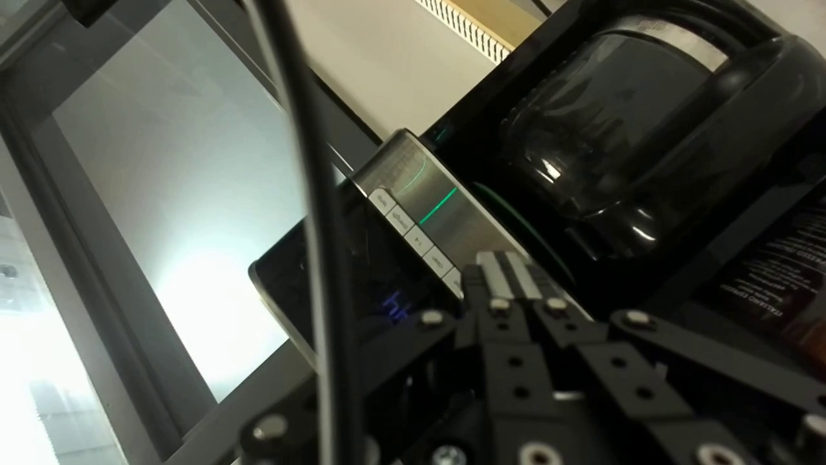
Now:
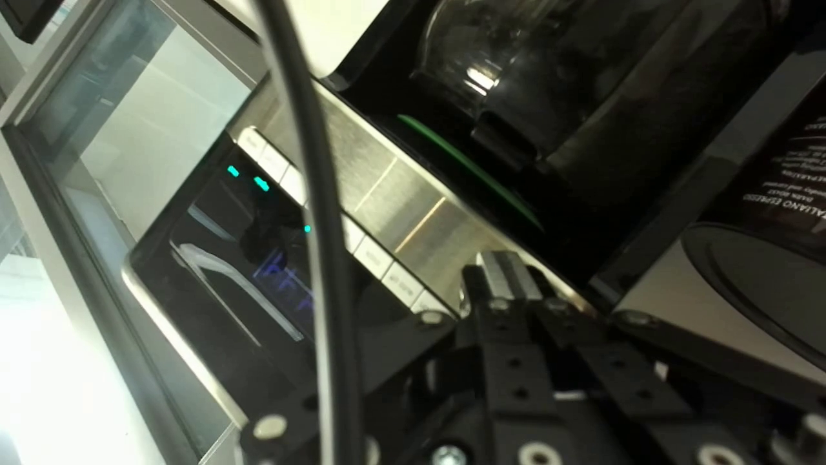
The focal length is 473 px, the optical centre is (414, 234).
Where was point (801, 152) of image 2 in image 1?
[763, 262]
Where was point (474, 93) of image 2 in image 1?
[544, 179]
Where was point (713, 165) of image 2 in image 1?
[706, 259]
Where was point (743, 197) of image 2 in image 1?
[720, 286]
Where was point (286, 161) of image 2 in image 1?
[410, 219]
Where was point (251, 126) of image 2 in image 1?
[382, 186]
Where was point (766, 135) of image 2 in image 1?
[742, 247]
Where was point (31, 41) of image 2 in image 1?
[85, 24]
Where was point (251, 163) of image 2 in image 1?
[377, 215]
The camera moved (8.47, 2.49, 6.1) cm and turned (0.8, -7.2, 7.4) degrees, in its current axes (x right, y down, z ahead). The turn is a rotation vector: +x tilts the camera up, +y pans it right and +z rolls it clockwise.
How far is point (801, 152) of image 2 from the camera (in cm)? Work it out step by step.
Match in image 1: (763, 262)
Lens distortion: small
Corrected for the turn = (763, 262) rotated by (-0.8, 7.2, -7.4) degrees = (866, 218)
Parallax in y = 218 − 152 = 66 px
Pixels from centre = 218 − 234 = -16 px
Depth = (focal length × move down − pixels from centre × move ahead) / parallax = (473 × 2.49 − (-16) × 6.1) / 66 = (1177.77 − (-97.6)) / 66 = 1275.37 / 66 = 19.3 cm
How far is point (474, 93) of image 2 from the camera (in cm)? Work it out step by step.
Match in image 1: (544, 179)
Lens distortion: small
Corrected for the turn = (544, 179) rotated by (-0.8, 7.2, -7.4) degrees = (602, 163)
Parallax in x = 602 − 474 = 128 px
Pixels from centre = 602 − 414 = 188 px
Depth = (focal length × move right − pixels from centre × move ahead) / parallax = (473 × 8.47 − 188 × 6.1) / 128 = (4006.31 − 1146.8) / 128 = 2859.51 / 128 = 22.3 cm
